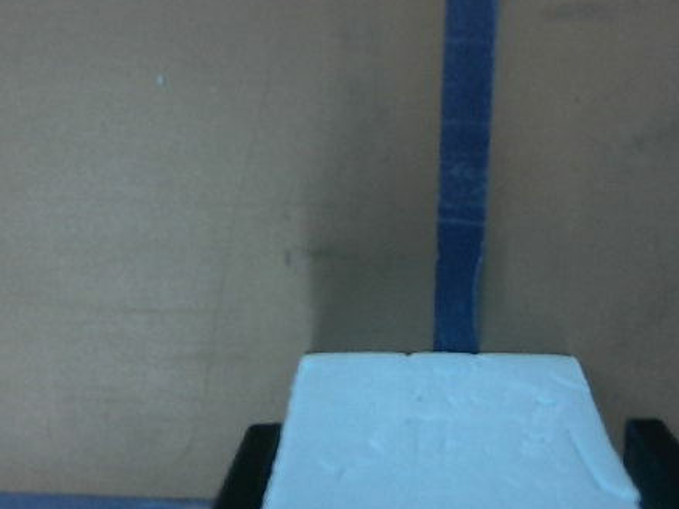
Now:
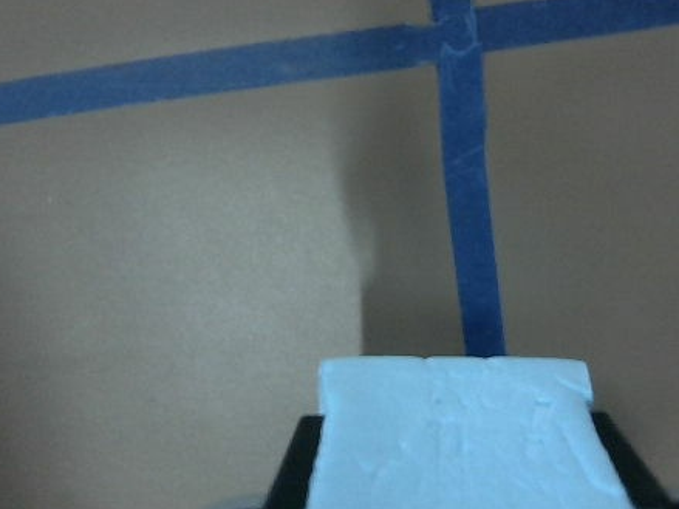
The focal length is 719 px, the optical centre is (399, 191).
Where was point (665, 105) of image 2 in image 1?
out of view
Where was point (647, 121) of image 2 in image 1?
out of view
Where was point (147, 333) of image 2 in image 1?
out of view
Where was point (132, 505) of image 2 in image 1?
out of view
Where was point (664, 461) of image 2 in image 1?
out of view
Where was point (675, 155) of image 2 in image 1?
out of view
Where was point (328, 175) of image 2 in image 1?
out of view
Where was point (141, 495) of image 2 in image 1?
out of view
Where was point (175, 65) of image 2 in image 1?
out of view
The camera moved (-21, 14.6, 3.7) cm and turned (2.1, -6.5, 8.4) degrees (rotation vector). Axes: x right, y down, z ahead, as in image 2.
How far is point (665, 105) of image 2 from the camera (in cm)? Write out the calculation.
Match in image 1: out of view, so can't triangulate
Depth ~ 16.0 cm
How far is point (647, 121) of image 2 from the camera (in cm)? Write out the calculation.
Match in image 1: out of view, so can't triangulate
Depth ~ 16.2 cm
